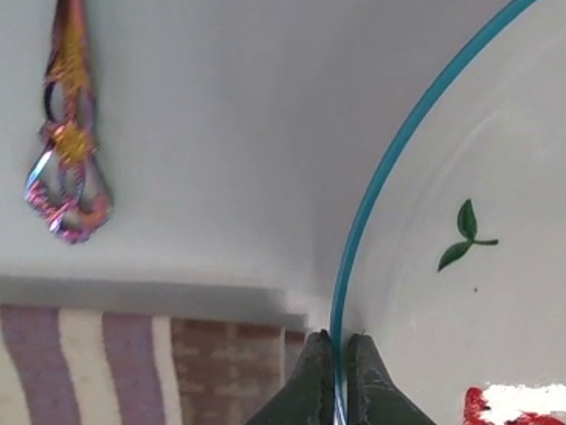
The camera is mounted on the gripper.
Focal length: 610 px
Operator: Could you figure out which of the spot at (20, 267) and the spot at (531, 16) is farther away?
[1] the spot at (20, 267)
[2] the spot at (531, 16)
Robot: 1
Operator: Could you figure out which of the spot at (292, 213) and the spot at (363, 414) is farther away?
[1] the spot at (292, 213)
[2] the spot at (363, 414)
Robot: 1
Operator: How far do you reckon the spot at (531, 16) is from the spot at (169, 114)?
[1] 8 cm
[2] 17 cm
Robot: 1
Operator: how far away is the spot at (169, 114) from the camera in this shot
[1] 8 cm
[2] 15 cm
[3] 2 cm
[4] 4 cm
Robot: 2
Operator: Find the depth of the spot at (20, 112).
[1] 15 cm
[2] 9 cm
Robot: 1
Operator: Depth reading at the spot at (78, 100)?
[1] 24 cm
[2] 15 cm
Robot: 2
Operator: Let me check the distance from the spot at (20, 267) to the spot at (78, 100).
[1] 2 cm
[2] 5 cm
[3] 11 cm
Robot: 2
